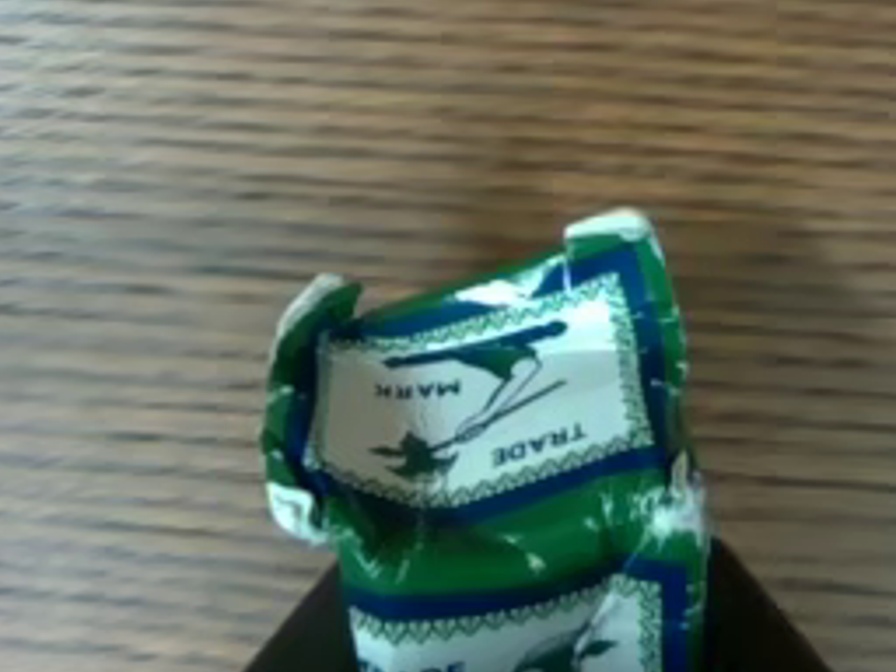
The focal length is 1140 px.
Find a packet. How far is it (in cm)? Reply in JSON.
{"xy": [477, 453], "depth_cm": 7.2}
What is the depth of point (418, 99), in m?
0.100
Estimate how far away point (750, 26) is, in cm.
9.7
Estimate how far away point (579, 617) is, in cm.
7.0
